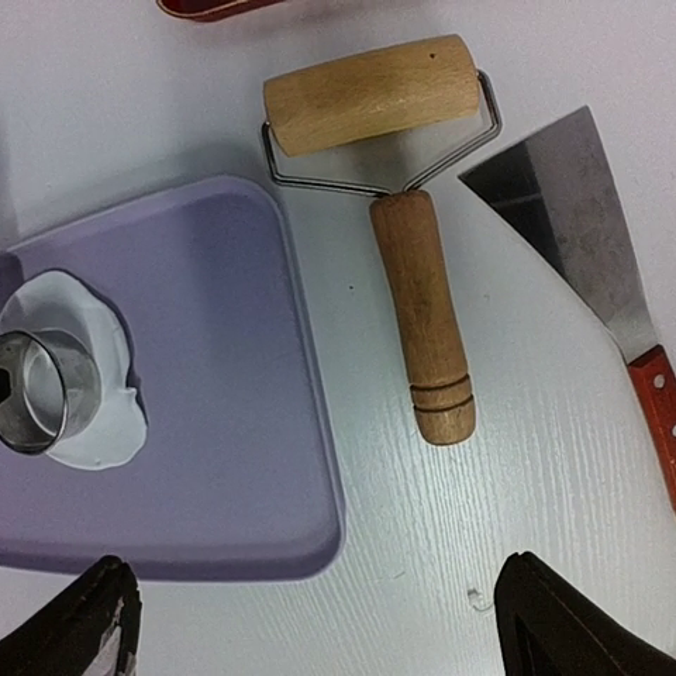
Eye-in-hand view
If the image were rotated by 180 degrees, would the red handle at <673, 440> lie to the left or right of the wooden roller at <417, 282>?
left
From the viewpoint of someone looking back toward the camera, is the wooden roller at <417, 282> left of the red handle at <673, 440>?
no
